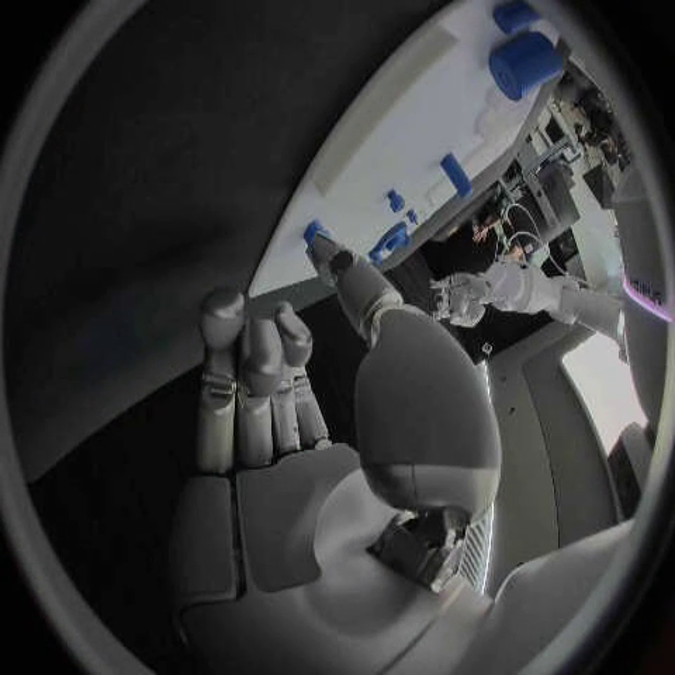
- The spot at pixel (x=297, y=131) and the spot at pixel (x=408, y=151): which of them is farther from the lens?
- the spot at pixel (x=408, y=151)
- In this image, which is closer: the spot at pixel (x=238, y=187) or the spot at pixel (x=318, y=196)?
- Should be the spot at pixel (x=238, y=187).
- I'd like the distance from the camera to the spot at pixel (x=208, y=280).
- About 0.120m.
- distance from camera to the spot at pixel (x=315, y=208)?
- It's roughly 0.124m from the lens.
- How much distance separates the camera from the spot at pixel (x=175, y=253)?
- Estimated at 0.079m.
